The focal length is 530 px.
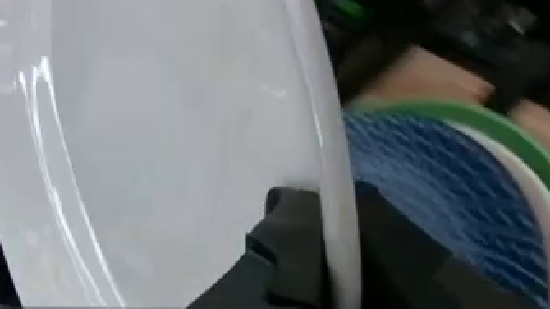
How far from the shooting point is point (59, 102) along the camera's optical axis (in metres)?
0.19

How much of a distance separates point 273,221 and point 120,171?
0.324ft

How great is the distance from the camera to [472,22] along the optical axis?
43.1cm

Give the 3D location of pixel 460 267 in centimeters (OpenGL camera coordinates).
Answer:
(2.4, -1.5, -7.2)

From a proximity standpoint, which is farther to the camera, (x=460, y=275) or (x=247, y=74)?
(x=247, y=74)

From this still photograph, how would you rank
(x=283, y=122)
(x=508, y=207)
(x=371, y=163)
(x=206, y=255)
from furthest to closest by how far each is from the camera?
(x=371, y=163), (x=508, y=207), (x=206, y=255), (x=283, y=122)

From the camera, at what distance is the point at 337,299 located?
3.01 inches

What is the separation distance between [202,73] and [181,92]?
0.01 metres

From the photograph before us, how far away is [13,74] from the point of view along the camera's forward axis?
0.20m

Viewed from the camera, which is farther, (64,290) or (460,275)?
(64,290)

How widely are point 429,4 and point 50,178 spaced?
324 millimetres

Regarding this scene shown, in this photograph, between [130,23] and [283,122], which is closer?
[283,122]

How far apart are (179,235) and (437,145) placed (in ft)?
0.55

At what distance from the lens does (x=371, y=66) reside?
0.43 meters

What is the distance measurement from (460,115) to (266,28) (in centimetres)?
21.6

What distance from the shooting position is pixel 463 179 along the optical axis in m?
0.26

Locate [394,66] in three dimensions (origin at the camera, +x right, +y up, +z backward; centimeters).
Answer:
(9.7, 7.1, -42.9)

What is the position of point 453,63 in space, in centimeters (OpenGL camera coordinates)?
(13.4, 6.9, -39.8)

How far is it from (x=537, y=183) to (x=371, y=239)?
20.3 cm

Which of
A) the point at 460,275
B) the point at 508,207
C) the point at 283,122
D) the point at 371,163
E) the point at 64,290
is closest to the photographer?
the point at 460,275

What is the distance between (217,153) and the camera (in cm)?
14.0

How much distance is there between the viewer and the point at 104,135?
0.575 ft

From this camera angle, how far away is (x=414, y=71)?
41.5 cm
